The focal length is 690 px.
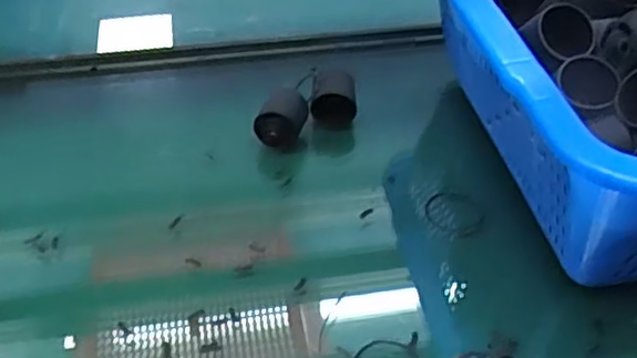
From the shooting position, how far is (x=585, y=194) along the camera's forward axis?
1.043ft

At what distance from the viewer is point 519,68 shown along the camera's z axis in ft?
1.034

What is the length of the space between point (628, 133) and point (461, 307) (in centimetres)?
22.5

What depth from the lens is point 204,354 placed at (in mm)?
732

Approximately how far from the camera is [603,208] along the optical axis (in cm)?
31.7

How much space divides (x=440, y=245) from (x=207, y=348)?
325mm

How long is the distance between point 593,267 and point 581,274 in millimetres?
11

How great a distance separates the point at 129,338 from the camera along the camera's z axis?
28.45 inches

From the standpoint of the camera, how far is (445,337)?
503mm

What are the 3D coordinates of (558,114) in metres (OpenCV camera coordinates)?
(0.102, -0.027, 0.290)

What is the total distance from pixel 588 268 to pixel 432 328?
0.179 meters

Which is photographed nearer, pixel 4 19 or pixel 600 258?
pixel 600 258

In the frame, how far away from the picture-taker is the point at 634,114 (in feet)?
1.033

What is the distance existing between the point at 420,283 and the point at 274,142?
0.558 ft

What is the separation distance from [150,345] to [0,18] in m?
0.400

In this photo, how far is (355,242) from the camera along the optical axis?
2.573ft

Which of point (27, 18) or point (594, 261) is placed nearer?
point (594, 261)

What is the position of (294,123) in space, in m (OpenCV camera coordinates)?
(-0.016, -0.037, 0.453)

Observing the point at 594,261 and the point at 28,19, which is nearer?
the point at 594,261

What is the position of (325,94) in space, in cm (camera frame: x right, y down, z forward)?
(0.5, -5.7, 46.7)

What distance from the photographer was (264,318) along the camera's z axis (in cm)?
74.8
